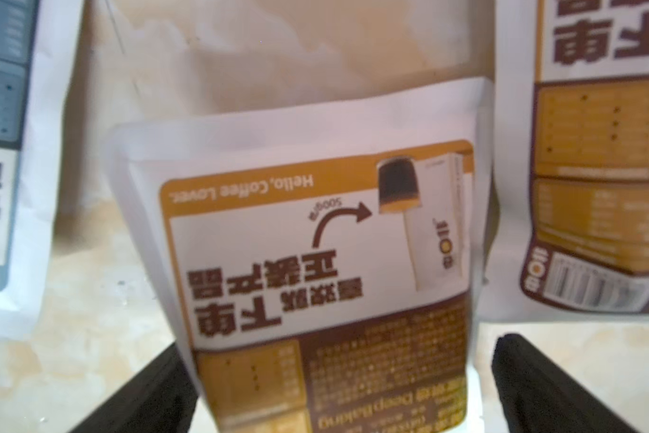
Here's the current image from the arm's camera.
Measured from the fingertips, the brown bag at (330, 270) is 1.4 inches away.
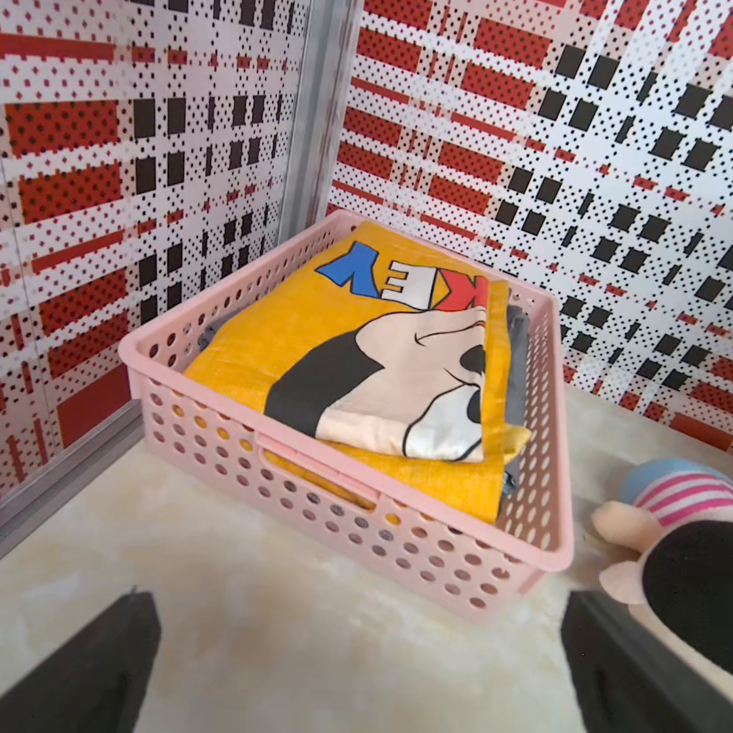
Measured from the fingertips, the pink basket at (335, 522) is 6.3 inches away.
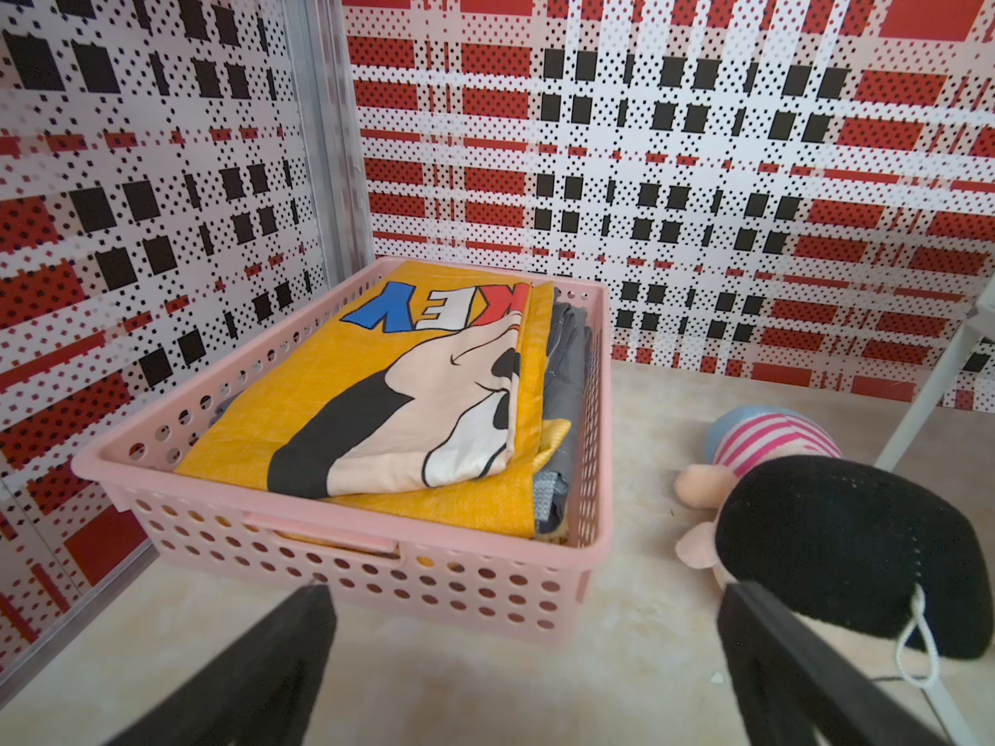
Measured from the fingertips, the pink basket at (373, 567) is 5.8 inches away.
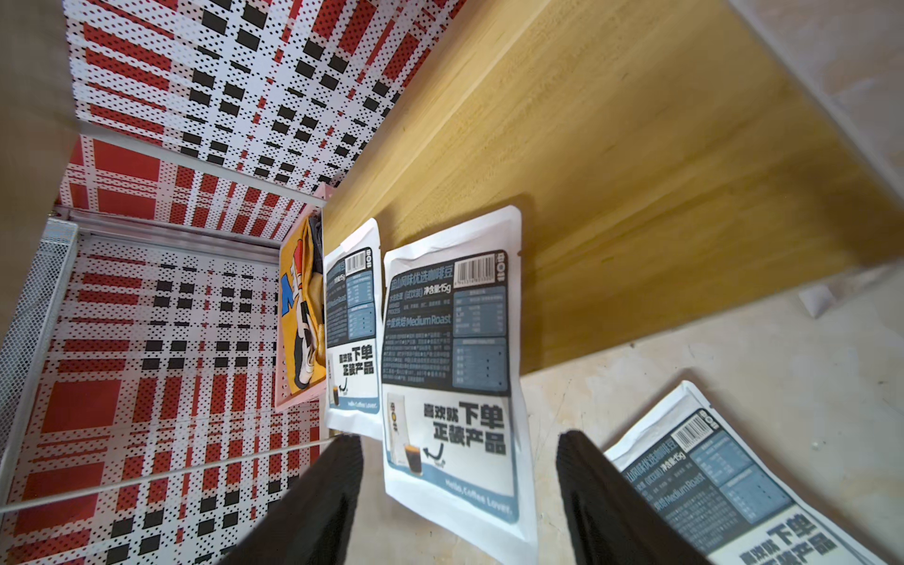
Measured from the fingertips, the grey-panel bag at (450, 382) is 1.9 inches away.
